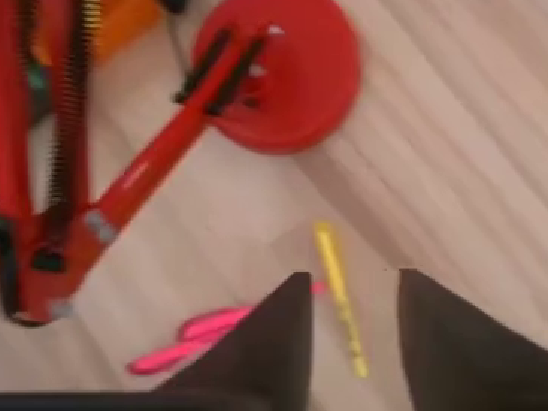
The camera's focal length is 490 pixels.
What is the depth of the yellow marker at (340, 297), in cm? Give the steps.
Real span ≈ 13.6 cm
Endpoints: (320, 221), (361, 377)
Span in pixels = sqrt((361 - 320)^2 + (377 - 221)^2) = 161 px
Depth = focal length * real span / span in pixels = 490 * 13.6 / 161 = 41.4 cm
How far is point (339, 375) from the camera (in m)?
0.410
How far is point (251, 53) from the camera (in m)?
0.329
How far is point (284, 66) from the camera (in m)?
0.405
